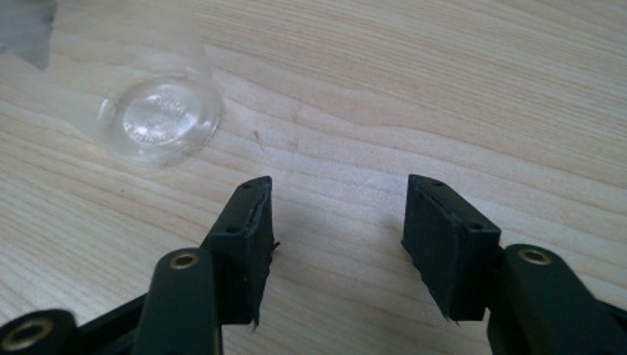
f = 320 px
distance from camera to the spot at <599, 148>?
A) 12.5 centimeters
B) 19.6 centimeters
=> A
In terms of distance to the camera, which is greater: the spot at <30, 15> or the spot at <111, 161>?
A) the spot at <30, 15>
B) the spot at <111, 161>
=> A
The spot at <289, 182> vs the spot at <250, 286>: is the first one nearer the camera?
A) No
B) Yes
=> A
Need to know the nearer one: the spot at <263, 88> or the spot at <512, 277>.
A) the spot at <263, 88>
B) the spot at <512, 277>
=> B
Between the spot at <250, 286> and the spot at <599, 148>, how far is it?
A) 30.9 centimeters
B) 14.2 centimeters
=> B
